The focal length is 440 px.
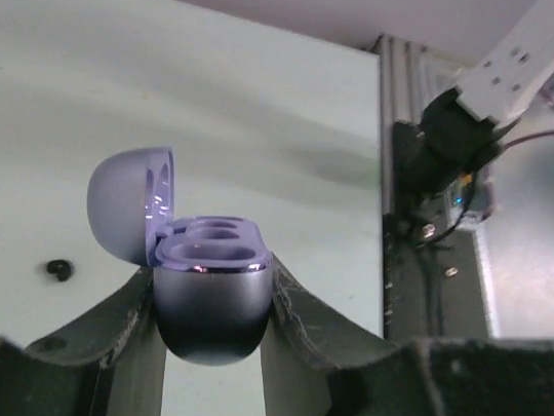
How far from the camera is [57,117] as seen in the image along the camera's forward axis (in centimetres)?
51.5

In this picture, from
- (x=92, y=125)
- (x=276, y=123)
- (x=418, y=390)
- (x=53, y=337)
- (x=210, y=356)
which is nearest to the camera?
(x=418, y=390)

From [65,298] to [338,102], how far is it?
0.462 m

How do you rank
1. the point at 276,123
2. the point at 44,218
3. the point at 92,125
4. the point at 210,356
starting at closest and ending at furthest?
the point at 210,356 → the point at 44,218 → the point at 92,125 → the point at 276,123

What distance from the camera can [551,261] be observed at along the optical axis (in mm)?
599

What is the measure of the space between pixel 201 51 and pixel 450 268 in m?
0.450

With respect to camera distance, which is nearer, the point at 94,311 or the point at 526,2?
the point at 94,311

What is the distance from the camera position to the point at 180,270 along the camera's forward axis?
0.298 ft

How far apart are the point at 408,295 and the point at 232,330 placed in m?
0.449

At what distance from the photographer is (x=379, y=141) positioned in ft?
2.106

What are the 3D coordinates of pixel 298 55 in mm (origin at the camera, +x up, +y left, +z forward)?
(239, -31, 702)

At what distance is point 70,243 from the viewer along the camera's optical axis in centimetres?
43.4

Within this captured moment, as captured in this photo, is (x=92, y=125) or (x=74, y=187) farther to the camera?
(x=92, y=125)

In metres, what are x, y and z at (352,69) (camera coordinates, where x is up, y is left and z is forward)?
(0.220, -0.117, 0.719)

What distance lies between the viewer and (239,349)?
3.88 inches

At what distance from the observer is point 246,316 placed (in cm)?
9.6

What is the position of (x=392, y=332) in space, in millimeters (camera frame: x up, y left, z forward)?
(-130, -119, 481)

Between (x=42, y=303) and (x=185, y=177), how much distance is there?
0.210 meters

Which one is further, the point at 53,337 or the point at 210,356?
the point at 210,356

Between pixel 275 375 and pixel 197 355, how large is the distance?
0.023 meters

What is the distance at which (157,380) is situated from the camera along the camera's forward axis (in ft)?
0.376

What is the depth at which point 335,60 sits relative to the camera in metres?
0.722

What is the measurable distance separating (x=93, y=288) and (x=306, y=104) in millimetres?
390
